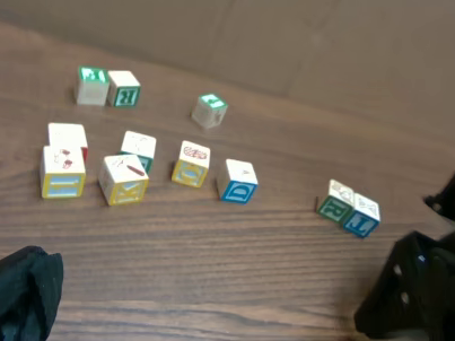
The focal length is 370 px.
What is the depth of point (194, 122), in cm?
46.5
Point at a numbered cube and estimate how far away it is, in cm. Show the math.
Pixel: (121, 176)
Edges: (98, 180), (148, 180)
Size in the image = 148 - 98 = 50 px
Actual size ≈ 4.4 cm
Depth = focal length × actual size / size in the image = 370 × 4.4 / 50 = 32.6 cm
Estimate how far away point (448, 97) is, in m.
0.70
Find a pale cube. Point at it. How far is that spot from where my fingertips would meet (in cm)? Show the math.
Where the fingertips would meet: pixel (223, 268), depth ≈ 9.5 cm
Pale cube: pixel (237, 182), depth ≈ 35.8 cm
Forward = object depth - fingertip depth = 35.8 - 9.5 = 26.3 cm
Right of the fingertips ≈ 1.1 cm
Down from the fingertips ≈ 0.9 cm
Straight-line distance = √(forward² + right² + down²) = √(26.3² + 1.1² + 0.9²) = 26.3 cm
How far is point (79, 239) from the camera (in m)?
0.28
